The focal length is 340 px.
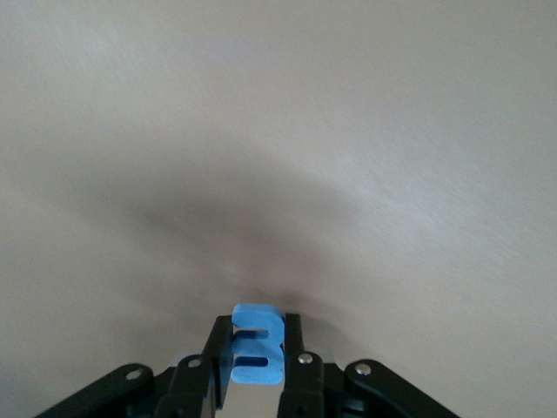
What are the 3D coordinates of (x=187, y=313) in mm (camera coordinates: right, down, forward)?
(-50, 55, 179)

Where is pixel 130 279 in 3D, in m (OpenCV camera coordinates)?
(-0.080, 0.037, 0.180)

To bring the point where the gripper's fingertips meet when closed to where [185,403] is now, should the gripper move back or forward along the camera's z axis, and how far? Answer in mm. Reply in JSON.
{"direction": "back", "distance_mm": 76}

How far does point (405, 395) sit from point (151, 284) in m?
0.135

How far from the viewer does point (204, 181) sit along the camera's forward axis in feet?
0.574

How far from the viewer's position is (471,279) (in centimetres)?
16.6

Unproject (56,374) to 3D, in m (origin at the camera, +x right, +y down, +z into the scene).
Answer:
(-0.125, 0.091, 0.185)

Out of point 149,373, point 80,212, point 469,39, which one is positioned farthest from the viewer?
point 80,212

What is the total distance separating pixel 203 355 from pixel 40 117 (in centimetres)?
15.5

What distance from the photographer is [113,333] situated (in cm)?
18.2

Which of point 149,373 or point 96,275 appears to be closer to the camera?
point 149,373

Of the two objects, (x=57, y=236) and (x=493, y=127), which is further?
(x=57, y=236)

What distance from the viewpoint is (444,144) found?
164 millimetres

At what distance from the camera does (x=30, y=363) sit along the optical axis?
186mm

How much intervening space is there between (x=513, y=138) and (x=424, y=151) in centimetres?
4.2

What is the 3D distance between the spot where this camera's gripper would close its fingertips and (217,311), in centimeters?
2.7

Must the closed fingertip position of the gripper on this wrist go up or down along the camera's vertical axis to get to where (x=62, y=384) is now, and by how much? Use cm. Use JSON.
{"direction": "down", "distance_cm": 3.7}

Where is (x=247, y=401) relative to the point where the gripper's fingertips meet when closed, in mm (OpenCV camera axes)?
(-7, 41, 14)

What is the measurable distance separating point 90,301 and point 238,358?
9.1 centimetres

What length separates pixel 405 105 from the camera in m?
0.165

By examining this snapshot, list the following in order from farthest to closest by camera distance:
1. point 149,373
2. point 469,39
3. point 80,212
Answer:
1. point 80,212
2. point 469,39
3. point 149,373

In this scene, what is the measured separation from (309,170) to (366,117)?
38 mm

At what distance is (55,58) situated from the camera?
0.582ft

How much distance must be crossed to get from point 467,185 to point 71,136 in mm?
206

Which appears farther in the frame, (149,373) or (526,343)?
(526,343)

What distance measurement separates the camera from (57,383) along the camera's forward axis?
18.5 centimetres

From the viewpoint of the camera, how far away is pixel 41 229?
182mm
